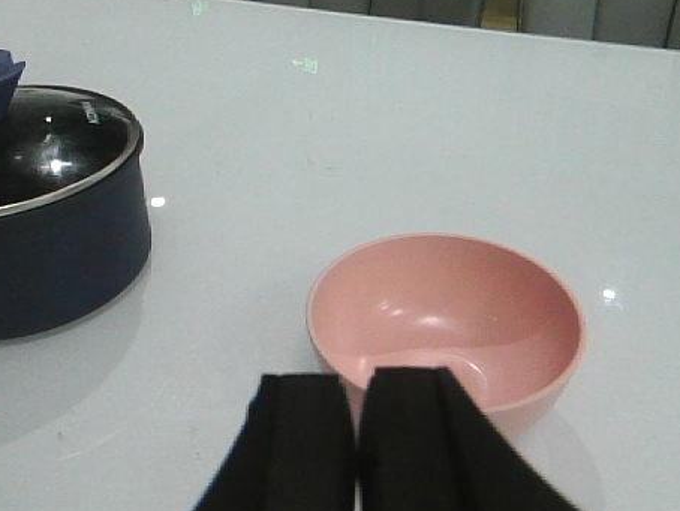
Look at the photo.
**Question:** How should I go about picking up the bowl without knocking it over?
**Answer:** Grip one side of its rim gently and lift it slowly, keeping it level.

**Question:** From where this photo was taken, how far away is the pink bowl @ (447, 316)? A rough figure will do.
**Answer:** Approx. 0.42 m

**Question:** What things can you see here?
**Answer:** A pink bowl, a dark lidded pot, black gripper fingers, a white tabletop

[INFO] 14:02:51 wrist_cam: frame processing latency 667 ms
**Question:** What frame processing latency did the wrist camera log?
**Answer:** The log gives a frame processing latency of 667 ms.

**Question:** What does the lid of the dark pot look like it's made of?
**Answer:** It looks like glass with a metal rim.

